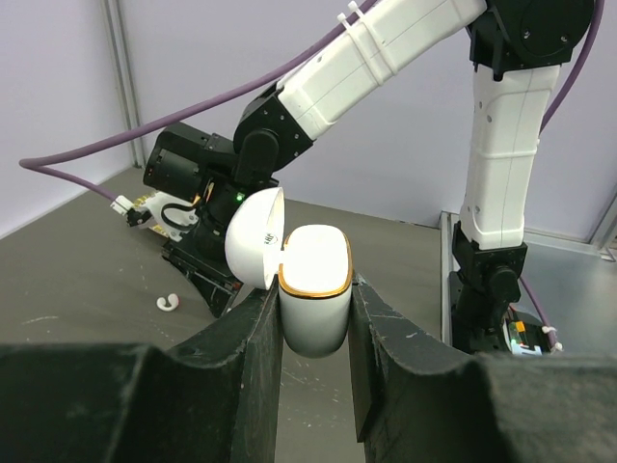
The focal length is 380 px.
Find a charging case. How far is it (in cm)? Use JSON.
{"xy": [311, 262], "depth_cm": 11.6}
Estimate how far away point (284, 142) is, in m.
0.343
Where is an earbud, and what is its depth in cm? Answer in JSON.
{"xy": [172, 299], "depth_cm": 51.1}
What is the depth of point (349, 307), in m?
0.116
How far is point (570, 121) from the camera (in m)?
0.646
